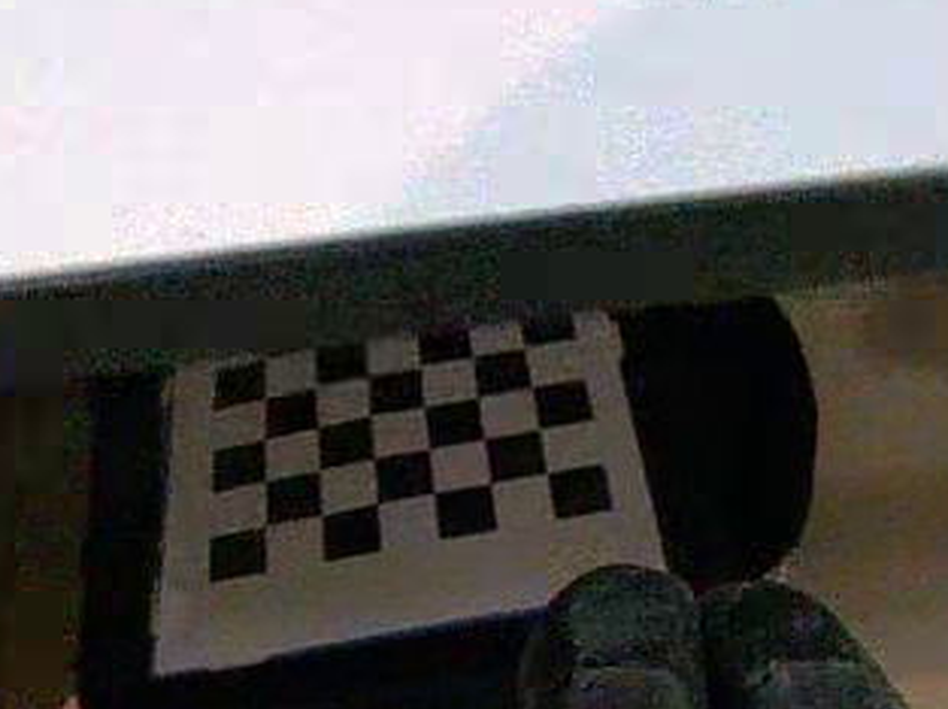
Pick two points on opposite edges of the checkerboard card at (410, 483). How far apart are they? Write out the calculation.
True span ≈ 26.4 cm
Endpoints: (164, 524), (636, 446)
Span in the image = √((636 - 164)² + (524 - 446)²) = 478 px
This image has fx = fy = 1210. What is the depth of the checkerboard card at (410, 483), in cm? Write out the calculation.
Depth = focal length · true span / span in the image = 1210 · 26.4 / 478 = 66.8 cm
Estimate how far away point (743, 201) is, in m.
0.133
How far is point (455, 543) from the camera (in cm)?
63.7
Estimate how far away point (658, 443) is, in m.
0.675
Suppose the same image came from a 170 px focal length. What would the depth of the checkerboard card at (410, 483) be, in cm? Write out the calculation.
Depth = focal length · true span / span in the image = 170 · 26.4 / 478 = 9.4 cm
